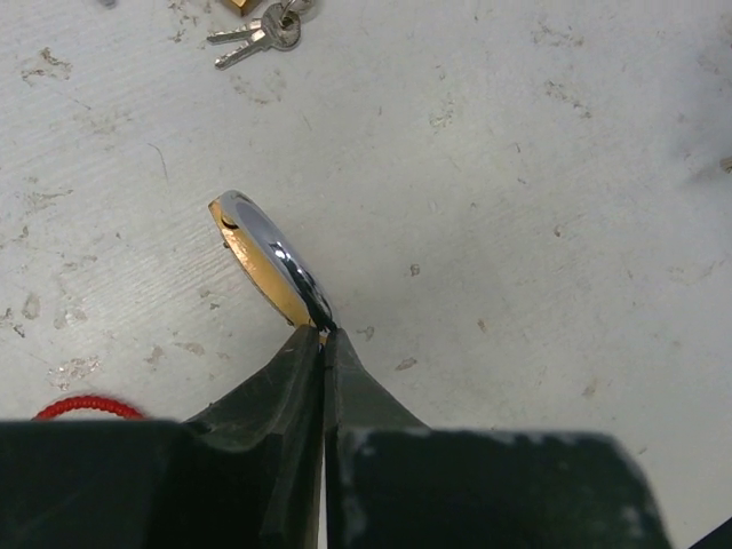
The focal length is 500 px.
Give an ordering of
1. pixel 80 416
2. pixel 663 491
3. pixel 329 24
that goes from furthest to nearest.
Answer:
pixel 663 491, pixel 329 24, pixel 80 416

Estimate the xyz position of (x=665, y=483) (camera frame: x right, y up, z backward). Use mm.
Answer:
(153, -107, -258)

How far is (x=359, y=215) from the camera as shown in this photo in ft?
0.768

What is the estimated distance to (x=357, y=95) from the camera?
0.778 ft

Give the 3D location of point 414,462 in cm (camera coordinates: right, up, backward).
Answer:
(0.3, -1.2, -3.2)

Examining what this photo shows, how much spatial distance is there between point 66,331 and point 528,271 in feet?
0.708

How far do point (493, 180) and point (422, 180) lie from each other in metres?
0.037

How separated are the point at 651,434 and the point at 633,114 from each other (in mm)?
166

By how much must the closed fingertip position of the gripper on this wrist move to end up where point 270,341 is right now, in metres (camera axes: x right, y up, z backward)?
(-0.031, -0.012, -0.074)

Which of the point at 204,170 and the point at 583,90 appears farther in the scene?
the point at 583,90

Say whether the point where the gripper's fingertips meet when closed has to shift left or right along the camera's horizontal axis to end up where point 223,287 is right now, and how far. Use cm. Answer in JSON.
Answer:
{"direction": "left", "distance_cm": 5.1}

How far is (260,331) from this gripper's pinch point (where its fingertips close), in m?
0.081

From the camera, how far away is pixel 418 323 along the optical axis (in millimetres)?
237

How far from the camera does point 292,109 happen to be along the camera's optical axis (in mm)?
230

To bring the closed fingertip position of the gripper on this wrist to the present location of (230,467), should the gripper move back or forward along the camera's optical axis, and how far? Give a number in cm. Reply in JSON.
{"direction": "back", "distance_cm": 10.7}

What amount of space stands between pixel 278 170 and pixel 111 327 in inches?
4.00

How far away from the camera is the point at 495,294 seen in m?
0.246

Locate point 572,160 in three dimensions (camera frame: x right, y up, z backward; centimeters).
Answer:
(10.5, 5.8, -25.8)

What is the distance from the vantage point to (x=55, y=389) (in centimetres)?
20.3

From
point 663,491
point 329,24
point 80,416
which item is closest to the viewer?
point 80,416

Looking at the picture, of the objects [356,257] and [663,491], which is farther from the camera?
[663,491]

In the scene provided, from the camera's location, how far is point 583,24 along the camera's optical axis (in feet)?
0.865

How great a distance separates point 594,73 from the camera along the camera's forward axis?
0.263 metres

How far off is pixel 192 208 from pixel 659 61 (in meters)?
0.255

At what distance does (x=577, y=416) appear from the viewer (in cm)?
25.1

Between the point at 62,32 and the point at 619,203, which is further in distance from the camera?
the point at 619,203

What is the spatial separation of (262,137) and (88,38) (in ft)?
0.288
